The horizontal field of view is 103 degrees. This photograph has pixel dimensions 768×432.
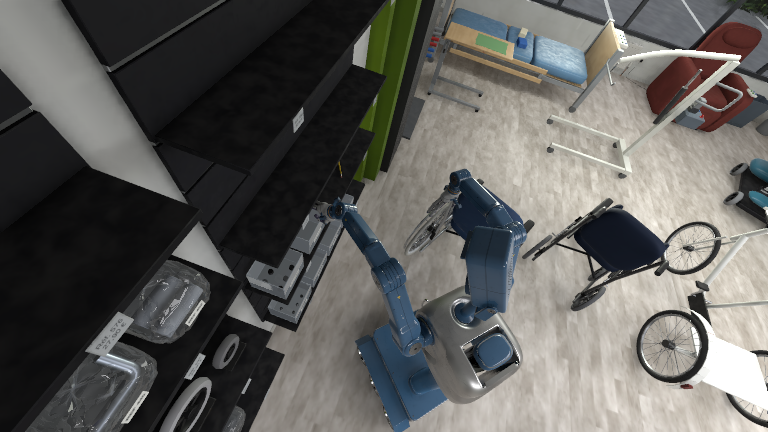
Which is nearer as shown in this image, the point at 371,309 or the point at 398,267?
the point at 398,267

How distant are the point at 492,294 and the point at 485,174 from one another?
267.7cm

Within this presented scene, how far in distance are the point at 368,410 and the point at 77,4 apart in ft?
7.276

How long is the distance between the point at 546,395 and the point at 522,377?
0.642 feet

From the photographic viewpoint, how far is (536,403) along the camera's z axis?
7.128 feet

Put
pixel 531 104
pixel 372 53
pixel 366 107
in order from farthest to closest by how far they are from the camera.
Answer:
pixel 531 104, pixel 372 53, pixel 366 107

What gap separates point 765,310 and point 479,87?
3.863 m

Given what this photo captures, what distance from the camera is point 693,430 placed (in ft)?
7.428

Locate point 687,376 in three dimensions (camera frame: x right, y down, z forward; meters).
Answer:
(2.070, 1.094, 2.077)

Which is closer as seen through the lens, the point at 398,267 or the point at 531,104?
the point at 398,267

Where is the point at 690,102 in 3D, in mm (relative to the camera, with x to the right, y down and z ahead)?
(3134, -1161, 3115)

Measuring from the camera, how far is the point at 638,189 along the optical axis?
367.0 centimetres

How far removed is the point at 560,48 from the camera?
430.2 cm

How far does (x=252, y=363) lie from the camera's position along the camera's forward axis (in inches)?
44.75

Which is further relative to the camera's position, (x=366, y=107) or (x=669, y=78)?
(x=669, y=78)

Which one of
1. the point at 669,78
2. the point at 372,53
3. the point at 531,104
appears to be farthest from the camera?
the point at 669,78

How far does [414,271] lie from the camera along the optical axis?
2.561m

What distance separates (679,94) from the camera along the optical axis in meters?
3.097

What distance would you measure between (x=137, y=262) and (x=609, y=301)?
3.392 metres

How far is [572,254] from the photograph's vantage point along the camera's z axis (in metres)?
2.957

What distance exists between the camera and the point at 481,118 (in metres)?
3.881

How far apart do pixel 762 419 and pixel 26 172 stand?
397.9 cm

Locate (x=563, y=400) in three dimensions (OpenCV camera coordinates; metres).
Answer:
(1.306, 1.342, 2.216)
